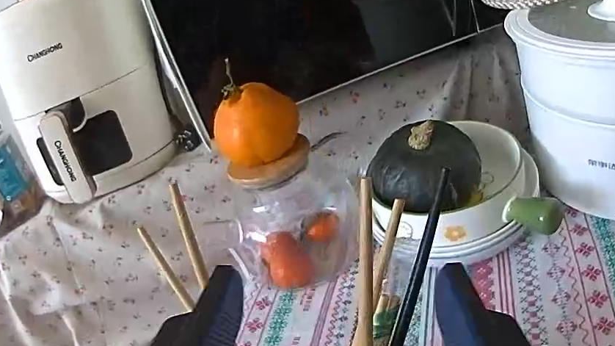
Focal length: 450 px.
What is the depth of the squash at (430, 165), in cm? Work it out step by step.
Actual size ≈ 10.1 cm
Edge pixels: (368, 172), (480, 160)
Size in the image = √((480 − 368)² + (172 − 160)²) = 113 px
Depth = focal length × actual size ÷ size in the image = 450 × 10.1 ÷ 113 = 40.2 cm
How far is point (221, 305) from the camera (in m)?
0.100
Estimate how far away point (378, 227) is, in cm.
41.7
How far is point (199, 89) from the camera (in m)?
0.486
